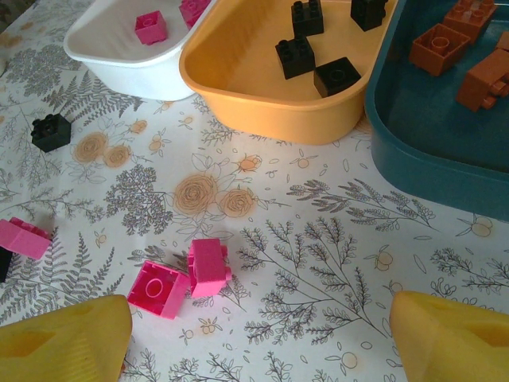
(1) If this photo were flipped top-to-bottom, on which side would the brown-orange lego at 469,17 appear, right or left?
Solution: right
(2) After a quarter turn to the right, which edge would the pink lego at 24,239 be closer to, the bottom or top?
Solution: top
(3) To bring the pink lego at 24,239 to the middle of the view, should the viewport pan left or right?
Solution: left
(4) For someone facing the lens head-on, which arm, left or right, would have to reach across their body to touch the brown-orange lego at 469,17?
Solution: right
